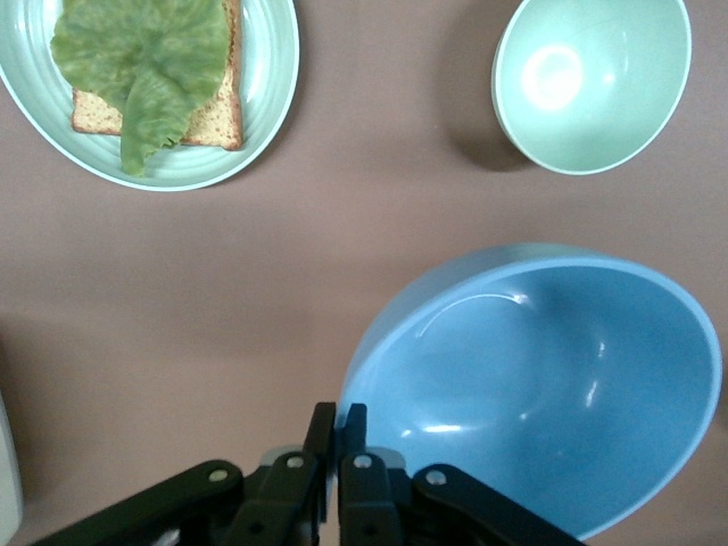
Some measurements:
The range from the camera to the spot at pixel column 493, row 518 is 0.095 meters.
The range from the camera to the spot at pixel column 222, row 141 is 0.316 meters.
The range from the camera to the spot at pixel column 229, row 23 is 0.289 meters.
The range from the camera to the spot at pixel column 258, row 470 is 0.121 meters.
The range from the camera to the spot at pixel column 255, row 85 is 0.322 meters.
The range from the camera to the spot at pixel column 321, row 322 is 0.396 meters.
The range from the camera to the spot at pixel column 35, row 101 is 0.301 meters.
